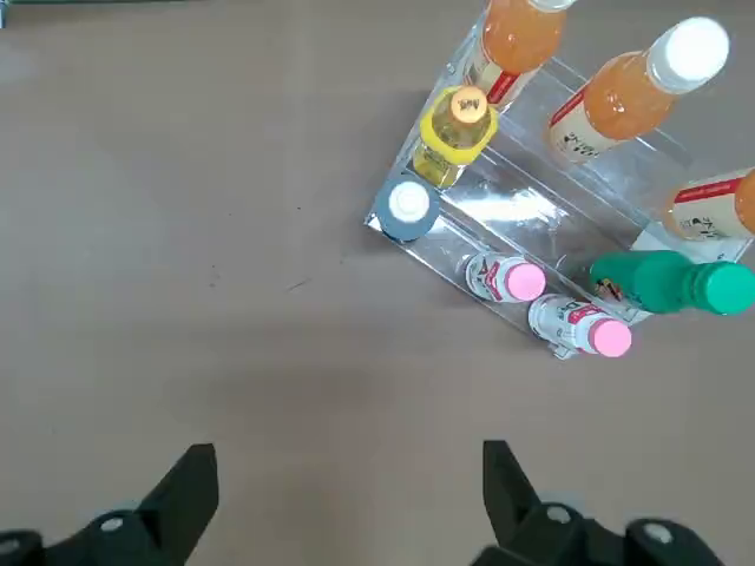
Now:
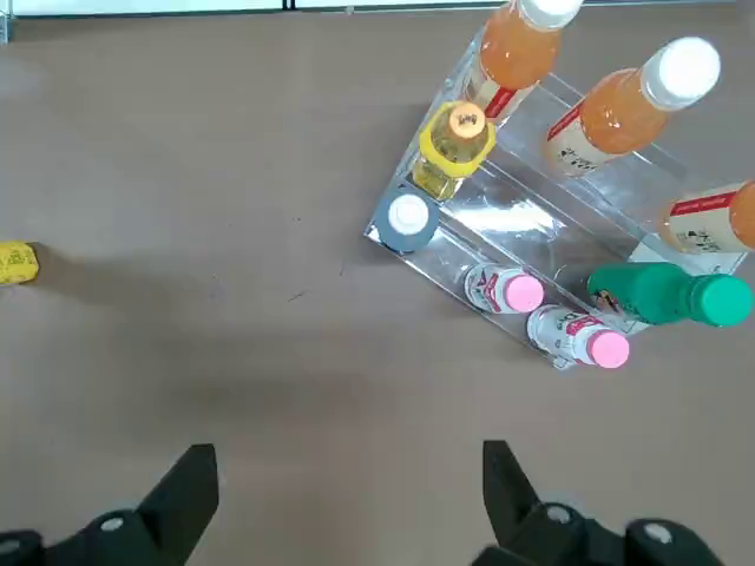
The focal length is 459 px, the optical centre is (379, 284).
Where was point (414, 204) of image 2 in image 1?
[415, 192]
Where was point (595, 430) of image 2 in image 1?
[595, 419]
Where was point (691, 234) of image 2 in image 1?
[696, 221]
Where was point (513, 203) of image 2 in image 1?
[515, 191]
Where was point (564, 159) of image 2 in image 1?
[567, 146]
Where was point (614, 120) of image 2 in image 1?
[618, 105]
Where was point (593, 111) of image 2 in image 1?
[598, 95]
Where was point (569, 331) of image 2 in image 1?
[570, 320]
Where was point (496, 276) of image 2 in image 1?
[497, 265]
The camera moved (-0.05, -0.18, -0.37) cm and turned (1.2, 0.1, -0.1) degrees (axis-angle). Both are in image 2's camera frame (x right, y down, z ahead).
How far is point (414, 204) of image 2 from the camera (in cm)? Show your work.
Match in image 1: (415, 192)
Lens distortion: small
With the camera's turn undone = (415, 192) rotated by (-1.2, -0.1, 0.1) degrees = (414, 202)
Parallax in y = 202 - 204 = -2 px, too small to triangulate
Depth by eye ≈ 45.3 cm
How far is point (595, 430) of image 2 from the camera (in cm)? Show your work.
Match in image 1: (595, 419)
Lens distortion: small
With the camera's turn undone = (595, 419) rotated by (-1.2, -0.1, 0.1) degrees = (595, 430)
Parallax in x = 595 - 595 = 0 px, too small to triangulate
Depth by eye ≈ 67.9 cm
